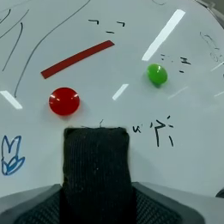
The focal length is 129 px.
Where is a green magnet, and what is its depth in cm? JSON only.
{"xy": [156, 75], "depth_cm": 14.9}
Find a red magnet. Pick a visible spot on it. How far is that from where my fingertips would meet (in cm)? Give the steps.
Where the fingertips would meet: at (104, 181), depth ~ 11.0 cm
Red magnet: at (64, 102), depth ~ 12.1 cm
Ahead = object depth - fingertip depth = 12.1 - 11.0 = 1.1 cm
Right of the fingertips ~ -3.8 cm
Down from the fingertips ~ -7.2 cm
Total distance = sqrt(ahead**2 + right**2 + down**2) = sqrt(1.1**2 + (-3.8)**2 + (-7.2)**2) = 8.2 cm
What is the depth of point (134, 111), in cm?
14.1
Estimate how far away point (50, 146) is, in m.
0.116
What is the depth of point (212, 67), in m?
0.204
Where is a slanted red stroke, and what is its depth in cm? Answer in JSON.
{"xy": [77, 60], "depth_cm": 14.5}
